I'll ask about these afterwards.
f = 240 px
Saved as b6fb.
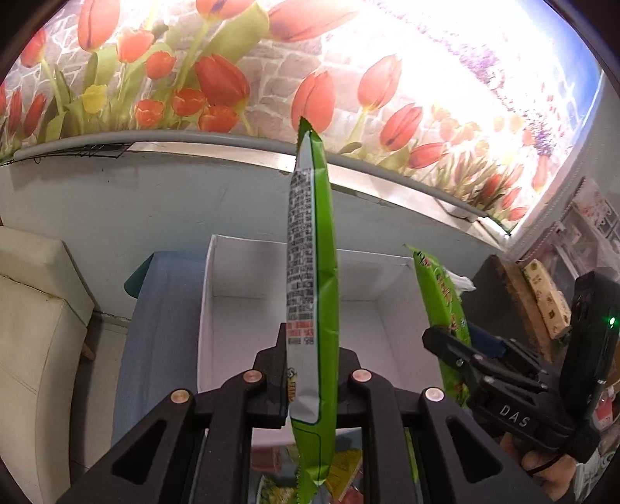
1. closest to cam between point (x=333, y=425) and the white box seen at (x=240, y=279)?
Point (x=333, y=425)
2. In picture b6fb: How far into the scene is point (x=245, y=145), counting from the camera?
297 mm
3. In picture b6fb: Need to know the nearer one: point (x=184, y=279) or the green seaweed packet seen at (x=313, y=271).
The green seaweed packet seen at (x=313, y=271)
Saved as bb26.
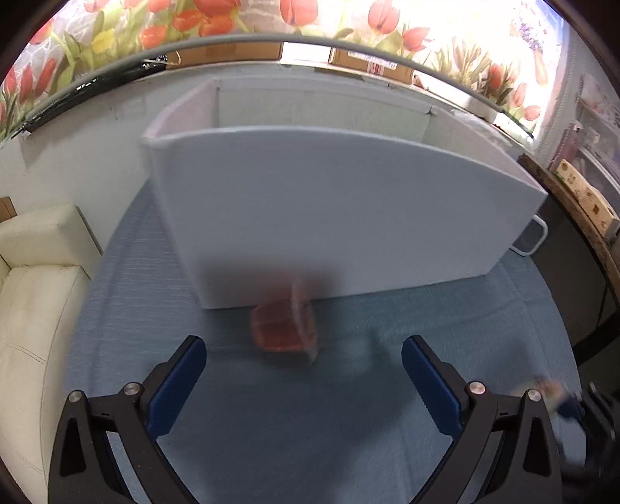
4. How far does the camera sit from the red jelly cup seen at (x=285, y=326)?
130 mm
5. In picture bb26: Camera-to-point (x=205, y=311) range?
153 mm
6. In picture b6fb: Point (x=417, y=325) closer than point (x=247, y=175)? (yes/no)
Yes
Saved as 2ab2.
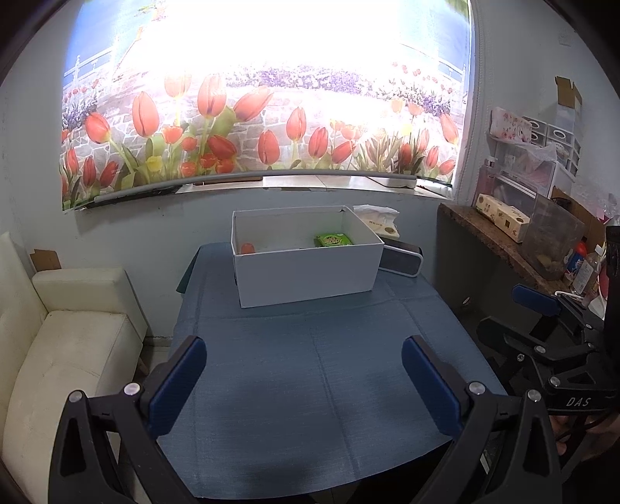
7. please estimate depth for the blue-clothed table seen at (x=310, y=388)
320 mm
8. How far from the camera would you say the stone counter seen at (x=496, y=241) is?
562 mm
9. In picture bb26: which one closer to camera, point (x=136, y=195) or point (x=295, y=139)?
Point (x=295, y=139)
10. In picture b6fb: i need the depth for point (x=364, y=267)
329 mm
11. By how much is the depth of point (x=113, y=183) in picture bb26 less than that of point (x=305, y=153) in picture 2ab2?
240 mm
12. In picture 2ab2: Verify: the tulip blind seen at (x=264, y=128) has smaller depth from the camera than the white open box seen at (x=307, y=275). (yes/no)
No
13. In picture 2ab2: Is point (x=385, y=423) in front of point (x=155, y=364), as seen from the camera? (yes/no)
Yes
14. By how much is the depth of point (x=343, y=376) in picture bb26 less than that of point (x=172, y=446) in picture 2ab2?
74 mm
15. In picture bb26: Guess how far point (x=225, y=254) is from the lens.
114 mm
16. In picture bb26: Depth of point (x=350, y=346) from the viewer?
151 mm
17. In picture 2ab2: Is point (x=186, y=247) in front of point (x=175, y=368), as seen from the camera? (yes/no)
No
